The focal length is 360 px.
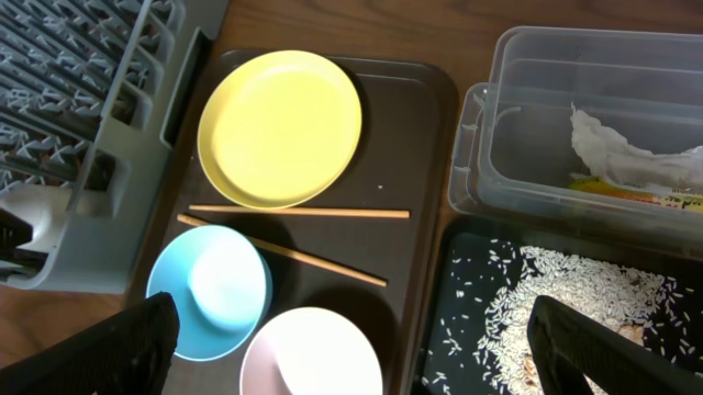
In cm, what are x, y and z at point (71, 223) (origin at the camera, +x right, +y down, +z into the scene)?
(-24.9, 2.5, 31.9)

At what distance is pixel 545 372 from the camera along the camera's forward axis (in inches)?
3.44

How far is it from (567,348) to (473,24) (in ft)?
1.31

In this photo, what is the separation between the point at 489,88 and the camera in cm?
26.8

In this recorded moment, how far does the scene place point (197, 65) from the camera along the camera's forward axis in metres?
0.43

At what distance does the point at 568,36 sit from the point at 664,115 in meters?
0.15

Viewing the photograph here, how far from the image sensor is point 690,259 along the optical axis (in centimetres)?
28.4

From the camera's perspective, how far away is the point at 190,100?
43.1 cm

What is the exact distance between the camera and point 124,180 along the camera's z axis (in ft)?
1.19

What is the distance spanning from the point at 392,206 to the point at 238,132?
7.80 inches

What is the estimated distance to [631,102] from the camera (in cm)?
33.3

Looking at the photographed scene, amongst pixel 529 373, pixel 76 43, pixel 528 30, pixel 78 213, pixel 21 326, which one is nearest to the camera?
pixel 528 30

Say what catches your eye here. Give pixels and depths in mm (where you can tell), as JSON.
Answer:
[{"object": "clear tub", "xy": [527, 165]}, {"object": "tissue", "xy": [626, 148], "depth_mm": 314}]

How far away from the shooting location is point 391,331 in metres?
0.33

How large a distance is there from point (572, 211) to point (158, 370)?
1.010ft

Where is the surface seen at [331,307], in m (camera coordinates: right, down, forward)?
(-0.017, 0.109, 0.346)

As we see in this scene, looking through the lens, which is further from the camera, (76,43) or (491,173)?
(76,43)

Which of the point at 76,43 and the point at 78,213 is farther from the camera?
the point at 76,43
